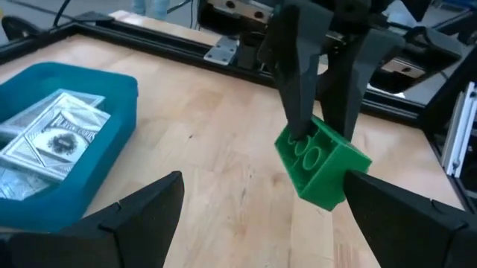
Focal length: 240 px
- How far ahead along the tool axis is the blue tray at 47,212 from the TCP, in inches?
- Roughly 2.2 inches.
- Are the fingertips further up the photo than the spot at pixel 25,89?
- No.
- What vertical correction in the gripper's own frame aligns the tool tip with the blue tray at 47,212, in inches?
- 2.5 inches down.
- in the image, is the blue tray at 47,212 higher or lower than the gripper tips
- Lower.
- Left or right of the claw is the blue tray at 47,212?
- Left.
